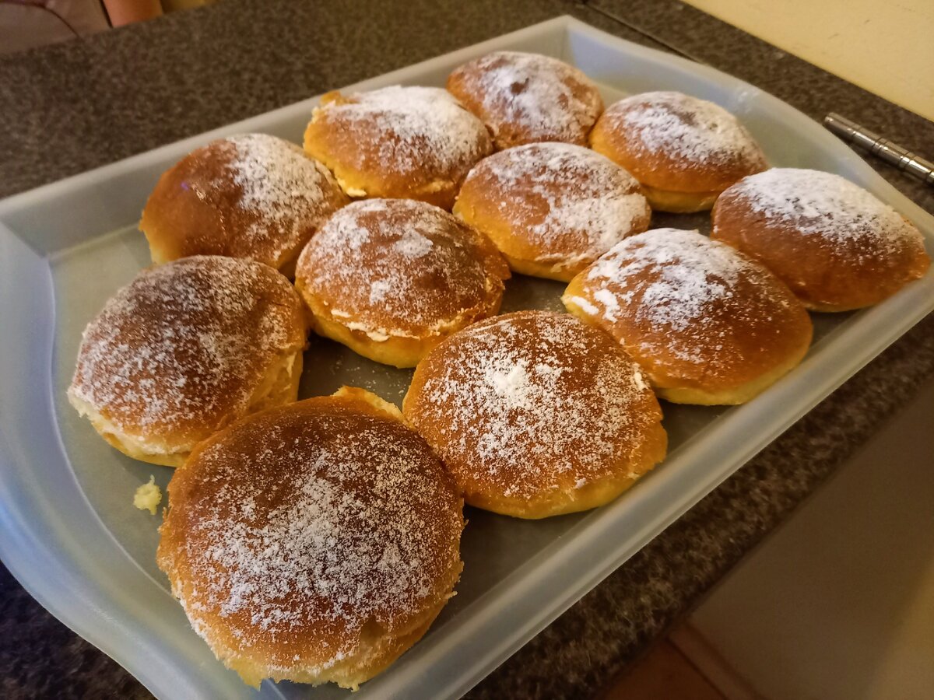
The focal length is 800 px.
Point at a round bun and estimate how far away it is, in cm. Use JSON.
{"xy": [314, 540], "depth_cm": 24.9}
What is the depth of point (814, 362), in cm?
31.7
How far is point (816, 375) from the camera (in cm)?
31.4
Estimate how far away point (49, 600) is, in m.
0.26
